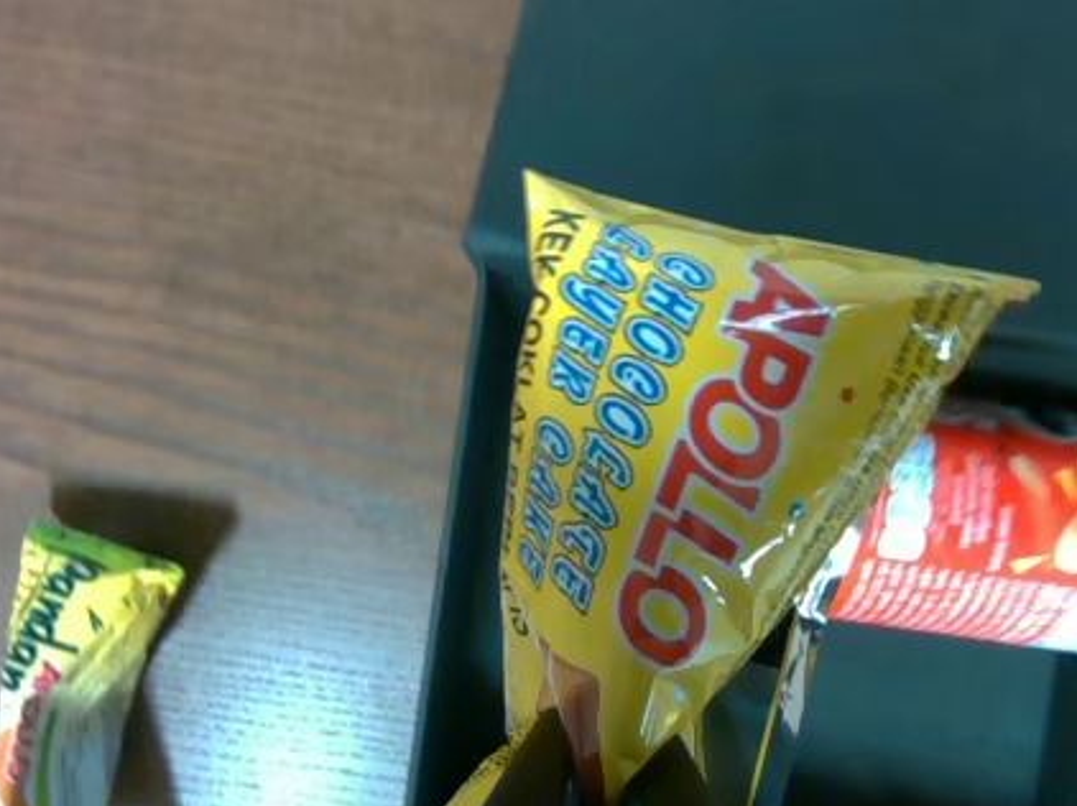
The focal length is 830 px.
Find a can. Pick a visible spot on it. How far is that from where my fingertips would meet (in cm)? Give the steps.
Where the fingertips would meet: pixel (589, 750), depth ≈ 9.5 cm
Can: pixel (1047, 536), depth ≈ 19.9 cm
Ahead = object depth - fingertip depth = 19.9 - 9.5 = 10.4 cm
Right of the fingertips ≈ 10.9 cm
Down from the fingertips ≈ -1.5 cm
Distance = √(ahead² + right² + down²) = √(10.4² + 10.9² + (-1.5)²) = 15.1 cm
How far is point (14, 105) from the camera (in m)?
0.261
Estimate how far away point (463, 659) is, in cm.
24.7
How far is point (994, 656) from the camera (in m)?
0.269
